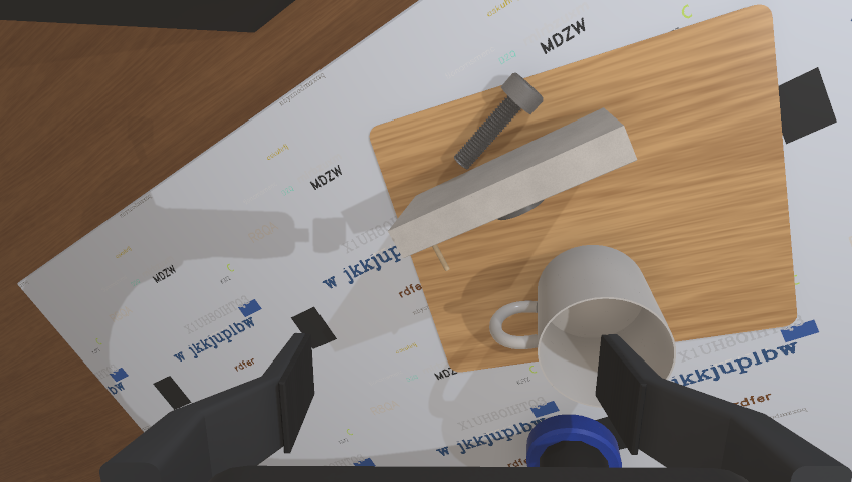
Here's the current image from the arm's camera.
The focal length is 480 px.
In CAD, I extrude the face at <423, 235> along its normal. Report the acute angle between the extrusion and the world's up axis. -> approx. 0 deg
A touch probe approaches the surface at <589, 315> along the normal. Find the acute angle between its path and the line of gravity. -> approx. 0 deg
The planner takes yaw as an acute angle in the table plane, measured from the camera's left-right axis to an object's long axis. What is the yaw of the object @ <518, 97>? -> approx. 51 deg
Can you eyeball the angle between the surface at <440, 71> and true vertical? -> approx. 90 deg
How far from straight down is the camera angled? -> approx. 25 deg
